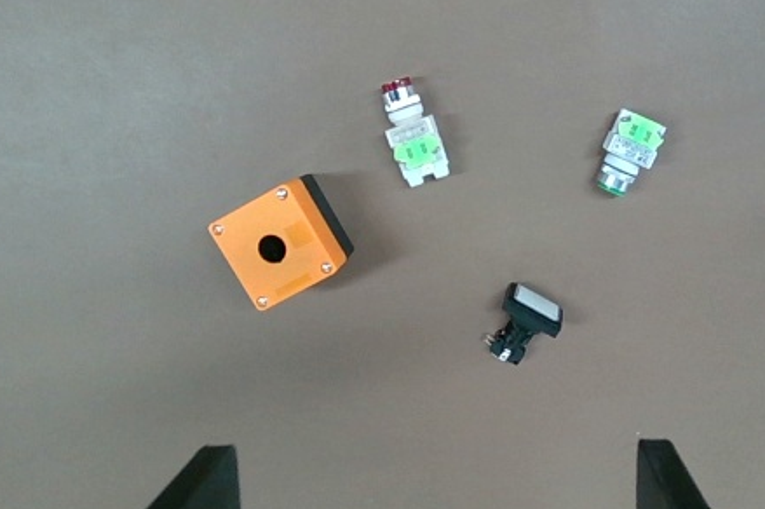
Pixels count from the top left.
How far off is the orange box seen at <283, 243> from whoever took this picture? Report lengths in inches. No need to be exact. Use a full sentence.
The estimated depth of the orange box seen at <283, 243> from the camera is 20 in.
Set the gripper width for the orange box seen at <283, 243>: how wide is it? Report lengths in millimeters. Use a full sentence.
In reality, the orange box seen at <283, 243> is 86 mm wide.
